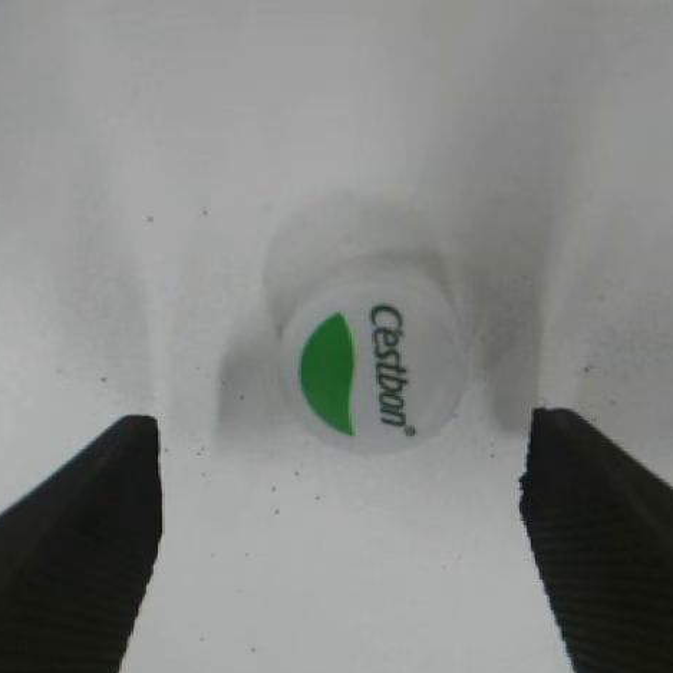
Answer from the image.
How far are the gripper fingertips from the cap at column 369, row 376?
2.6 centimetres.

